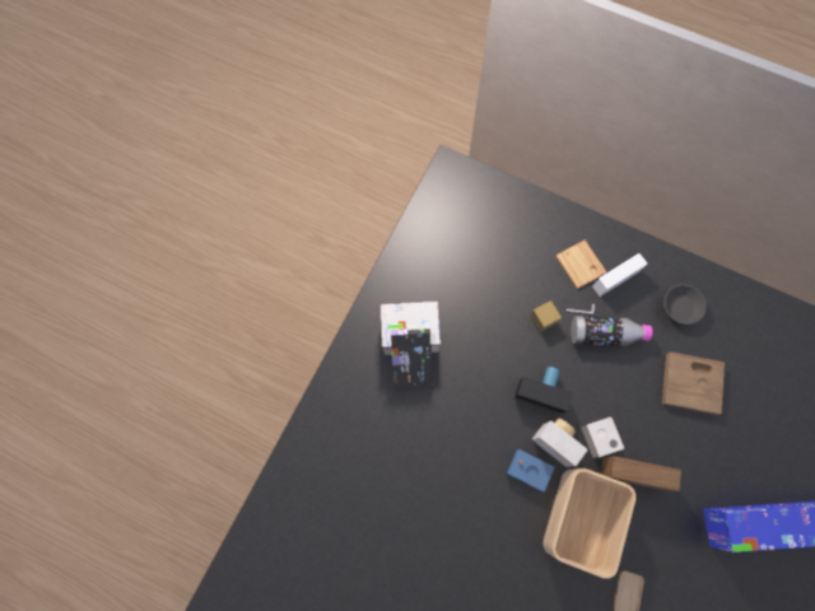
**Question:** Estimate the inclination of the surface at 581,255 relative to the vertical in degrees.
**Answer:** 90

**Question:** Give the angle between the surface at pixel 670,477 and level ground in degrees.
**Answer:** 0

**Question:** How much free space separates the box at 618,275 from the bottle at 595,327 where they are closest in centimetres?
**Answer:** 5.5

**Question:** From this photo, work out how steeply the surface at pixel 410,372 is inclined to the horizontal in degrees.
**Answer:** 50

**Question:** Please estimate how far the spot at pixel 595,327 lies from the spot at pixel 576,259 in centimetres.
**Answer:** 17.1

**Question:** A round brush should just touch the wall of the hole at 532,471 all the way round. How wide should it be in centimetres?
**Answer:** 2.6

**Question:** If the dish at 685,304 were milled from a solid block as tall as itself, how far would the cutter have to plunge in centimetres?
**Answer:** 2.2

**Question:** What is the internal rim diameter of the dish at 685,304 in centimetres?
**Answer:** 8.2

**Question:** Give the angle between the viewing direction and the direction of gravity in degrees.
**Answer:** 16

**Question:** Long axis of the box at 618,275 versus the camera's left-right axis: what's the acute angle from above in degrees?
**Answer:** 32

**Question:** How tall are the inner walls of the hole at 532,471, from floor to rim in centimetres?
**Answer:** 0.7

